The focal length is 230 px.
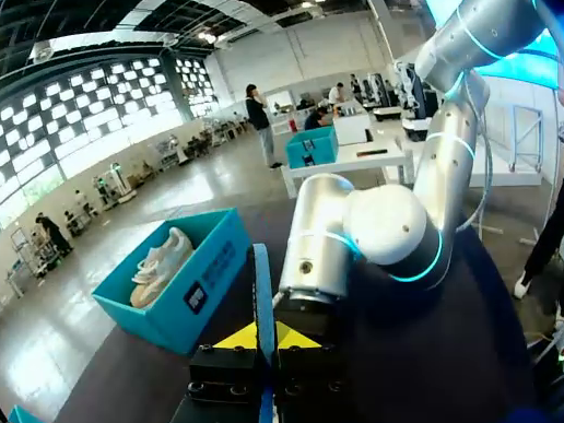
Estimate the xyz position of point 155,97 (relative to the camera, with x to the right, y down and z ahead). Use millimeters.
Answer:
(-4681, -4493, 7120)

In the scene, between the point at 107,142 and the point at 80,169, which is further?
the point at 107,142

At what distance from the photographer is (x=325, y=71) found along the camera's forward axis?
6380 millimetres

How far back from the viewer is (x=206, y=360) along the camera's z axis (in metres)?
0.07

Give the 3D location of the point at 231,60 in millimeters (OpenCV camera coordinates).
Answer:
(-1749, -5630, 7085)

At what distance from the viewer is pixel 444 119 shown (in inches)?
12.02

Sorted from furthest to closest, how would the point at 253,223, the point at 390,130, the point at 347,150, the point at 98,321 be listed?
1. the point at 390,130
2. the point at 98,321
3. the point at 347,150
4. the point at 253,223

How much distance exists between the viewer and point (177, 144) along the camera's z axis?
7.67 m

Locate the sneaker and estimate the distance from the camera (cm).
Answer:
(161, 261), 55.7 cm

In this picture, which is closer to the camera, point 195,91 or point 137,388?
point 137,388

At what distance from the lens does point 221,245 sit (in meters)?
0.54

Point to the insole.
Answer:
(261, 284)

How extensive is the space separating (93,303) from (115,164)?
20.411 feet

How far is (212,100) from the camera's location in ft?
25.73

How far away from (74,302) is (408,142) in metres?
5.77

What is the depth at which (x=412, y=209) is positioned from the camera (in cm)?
22.9

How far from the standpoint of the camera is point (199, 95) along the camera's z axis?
7675 millimetres

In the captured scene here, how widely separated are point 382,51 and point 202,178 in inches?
258.89

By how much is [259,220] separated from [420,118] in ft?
11.70
